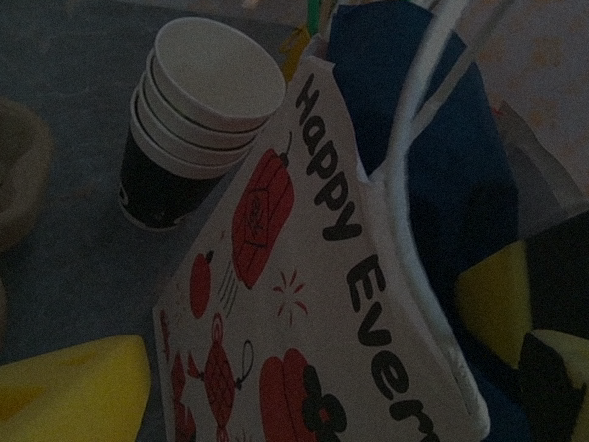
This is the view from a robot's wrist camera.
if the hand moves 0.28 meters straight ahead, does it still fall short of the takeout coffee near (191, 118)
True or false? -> False
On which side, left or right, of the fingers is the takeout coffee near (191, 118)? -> I'm going with left.
